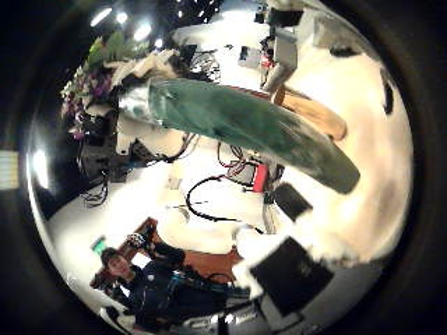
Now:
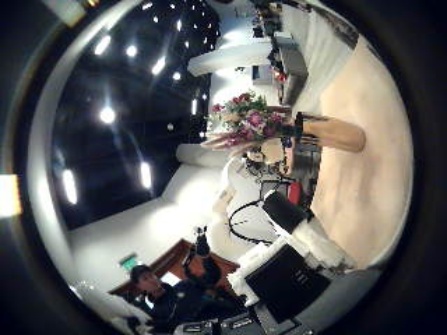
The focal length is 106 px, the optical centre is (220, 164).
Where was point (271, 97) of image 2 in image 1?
[253, 80]
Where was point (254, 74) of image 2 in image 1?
[242, 55]
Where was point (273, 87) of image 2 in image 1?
[257, 71]
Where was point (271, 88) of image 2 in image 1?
[255, 72]
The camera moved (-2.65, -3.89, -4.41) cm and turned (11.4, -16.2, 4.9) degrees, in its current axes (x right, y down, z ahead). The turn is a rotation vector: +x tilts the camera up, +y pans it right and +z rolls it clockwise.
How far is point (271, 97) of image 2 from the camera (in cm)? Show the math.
Match in image 1: (253, 80)
Lens distortion: too large to triangulate
Depth: about 318.2 cm
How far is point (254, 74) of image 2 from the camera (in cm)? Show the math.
Match in image 1: (242, 55)
Lens distortion: too large to triangulate
Depth: about 287.9 cm
